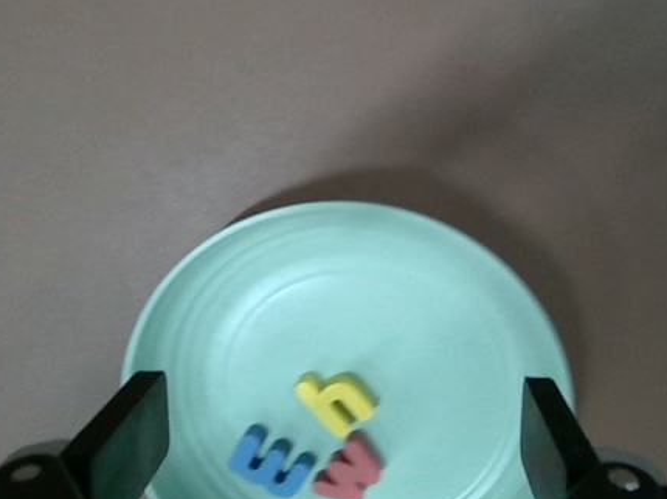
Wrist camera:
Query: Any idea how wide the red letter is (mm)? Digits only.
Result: 23
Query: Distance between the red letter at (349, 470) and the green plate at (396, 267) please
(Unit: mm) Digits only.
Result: 104
